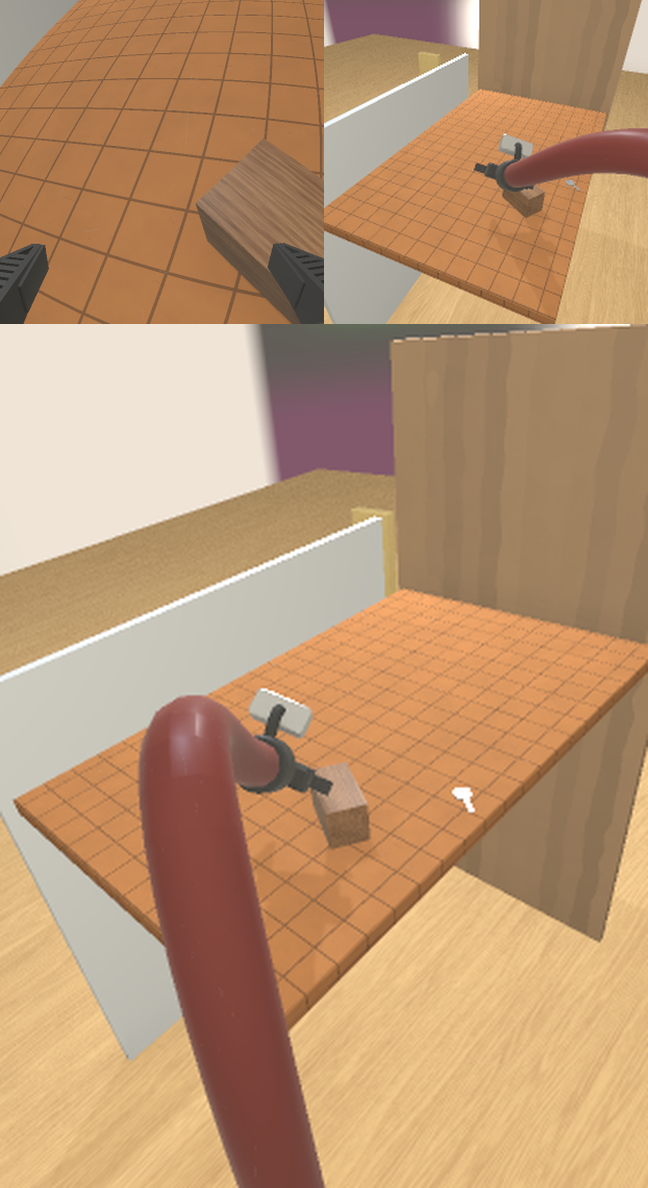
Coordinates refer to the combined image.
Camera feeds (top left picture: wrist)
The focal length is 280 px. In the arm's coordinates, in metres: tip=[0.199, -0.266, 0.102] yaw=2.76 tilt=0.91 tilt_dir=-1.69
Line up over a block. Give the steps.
Block: at (290, 215)
Spot straight below the gripper: (196, 296)
Gap right in the picture: about 0.055 m
Gap up in the picture: about 0.023 m
Picture right, in the arm's axes = (cos(yaw), sin(yaw)) = (cos(2.76), sin(2.76)) = (-0.928, 0.372)
Picture up, in the arm's axes = (-sin(yaw), cos(yaw)) = (-0.372, -0.928)
Move = gap right * picture right + gap up * picture up = 0.055 * (-0.928, 0.372) + 0.023 * (-0.372, -0.928) = (-0.060, -0.001) m
Target = tip + move = (0.199, -0.266) + (-0.060, -0.001) = (0.139, -0.267) m
Distance to move = sqrt((-0.060)^2 + (-0.001)^2) = 0.060 m
Lined up already (within 0.02 m)? 0.060 >= 0.02, so no
